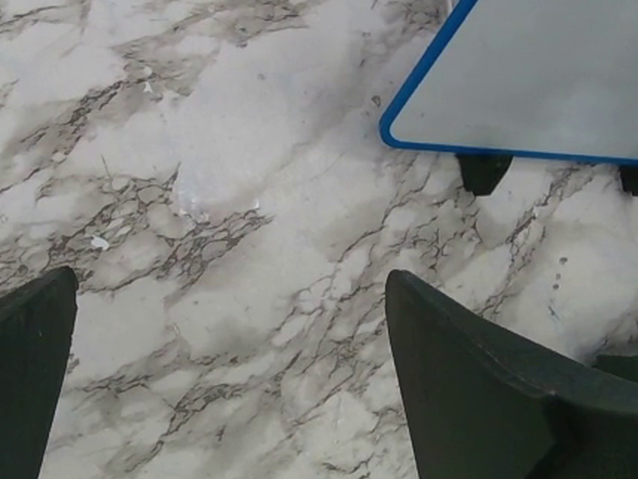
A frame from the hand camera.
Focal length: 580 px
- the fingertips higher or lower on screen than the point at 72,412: Higher
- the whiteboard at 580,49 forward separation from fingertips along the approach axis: 7 in
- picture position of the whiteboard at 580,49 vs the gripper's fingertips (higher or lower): Higher
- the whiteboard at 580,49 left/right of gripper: Right
